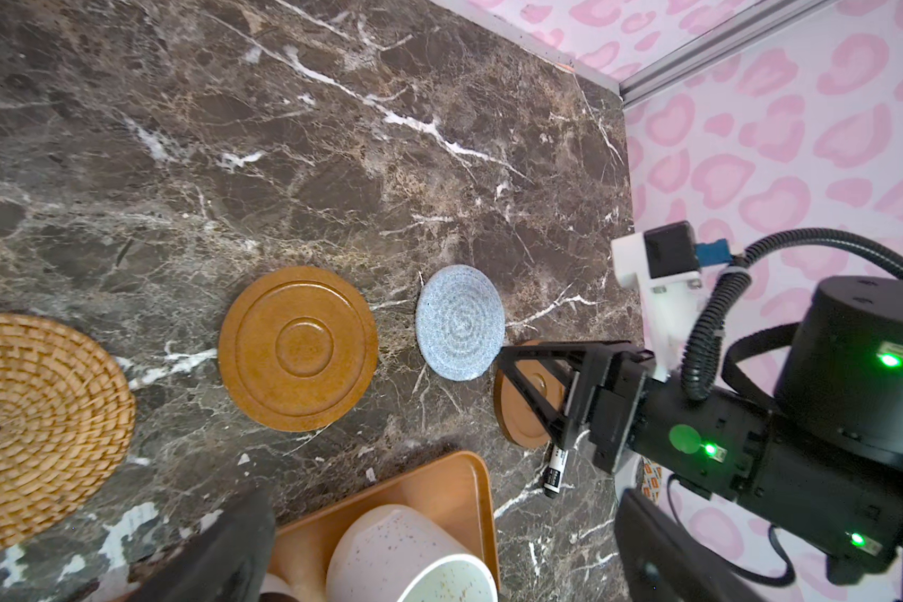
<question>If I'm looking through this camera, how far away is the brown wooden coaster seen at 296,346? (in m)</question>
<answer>about 0.253 m</answer>
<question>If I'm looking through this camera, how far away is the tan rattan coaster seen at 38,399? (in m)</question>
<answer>about 0.182 m</answer>
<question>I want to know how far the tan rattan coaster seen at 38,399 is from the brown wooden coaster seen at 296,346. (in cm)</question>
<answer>about 12.7 cm</answer>
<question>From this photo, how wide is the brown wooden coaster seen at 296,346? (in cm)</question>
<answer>about 10.6 cm</answer>
